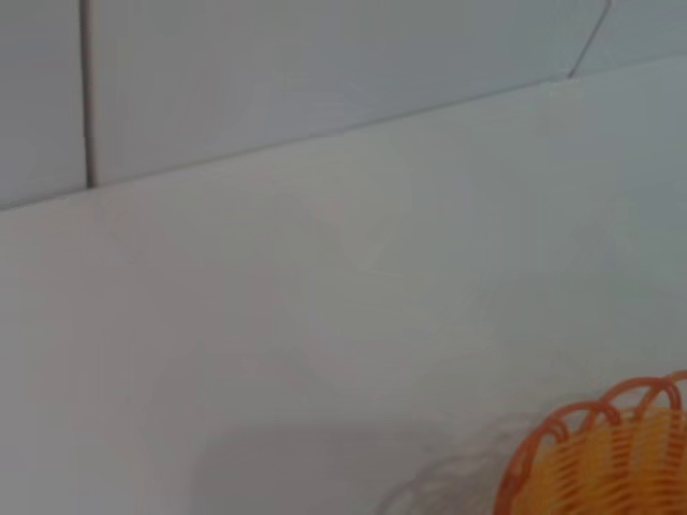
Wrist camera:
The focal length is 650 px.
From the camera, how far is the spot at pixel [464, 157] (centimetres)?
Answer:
Somewhere near 43.4 centimetres.
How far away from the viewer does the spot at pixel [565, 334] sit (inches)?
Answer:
Depth: 13.3 inches.
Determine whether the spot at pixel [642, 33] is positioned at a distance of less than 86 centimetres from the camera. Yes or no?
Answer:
Yes
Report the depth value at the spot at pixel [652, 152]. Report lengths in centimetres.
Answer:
I'd say 49.1 centimetres.
